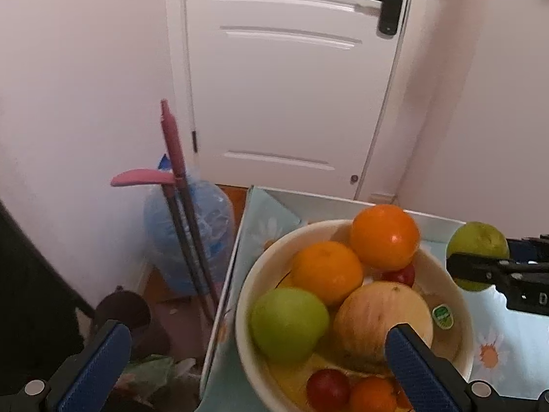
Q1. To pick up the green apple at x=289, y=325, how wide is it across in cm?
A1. around 5.6 centimeters

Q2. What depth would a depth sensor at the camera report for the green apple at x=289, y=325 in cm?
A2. around 18.7 centimeters

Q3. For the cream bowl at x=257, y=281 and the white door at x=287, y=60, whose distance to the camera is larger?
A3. the white door

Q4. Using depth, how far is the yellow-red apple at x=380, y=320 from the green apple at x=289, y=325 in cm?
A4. around 5.7 centimeters

